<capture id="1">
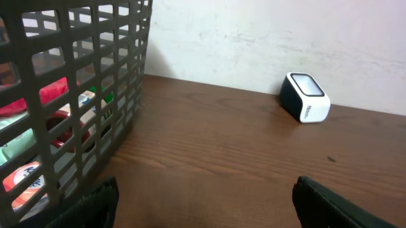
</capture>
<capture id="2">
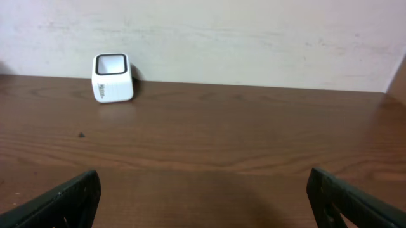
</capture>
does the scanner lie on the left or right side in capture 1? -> right
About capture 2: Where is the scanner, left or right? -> left
